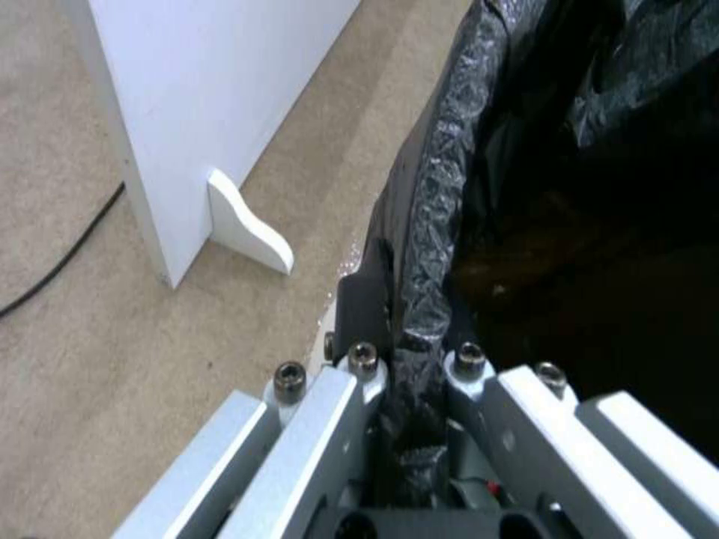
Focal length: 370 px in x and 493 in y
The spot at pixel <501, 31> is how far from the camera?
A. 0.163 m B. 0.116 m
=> B
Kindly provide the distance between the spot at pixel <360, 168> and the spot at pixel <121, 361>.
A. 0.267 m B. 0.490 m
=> B
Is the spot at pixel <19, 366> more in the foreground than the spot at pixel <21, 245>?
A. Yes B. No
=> A
